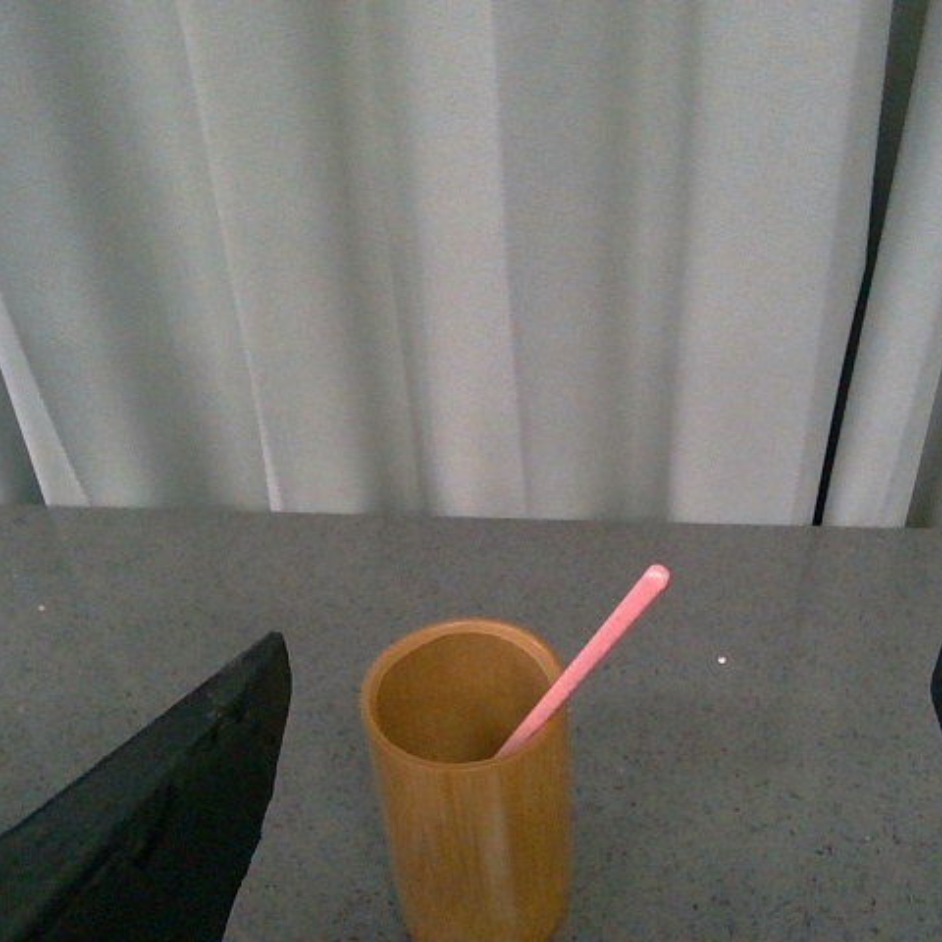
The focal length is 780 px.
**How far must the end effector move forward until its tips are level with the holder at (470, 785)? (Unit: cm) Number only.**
11.0

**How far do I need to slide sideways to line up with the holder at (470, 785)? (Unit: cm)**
left by 3.1

